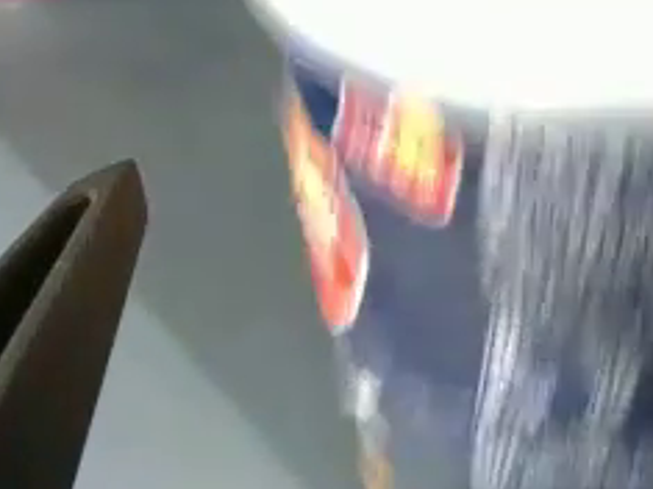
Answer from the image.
Between the point at column 98, row 15 and the point at column 151, row 412, the one lying at greater depth is the point at column 98, row 15.
Between the point at column 23, row 62 and the point at column 215, row 295, the one lying at greater depth is the point at column 23, row 62.
Between the point at column 137, row 70 and the point at column 287, row 420, the one lying at greater depth is the point at column 137, row 70.
In camera coordinates, the point at column 226, row 401 has a depth of 27.6 cm.
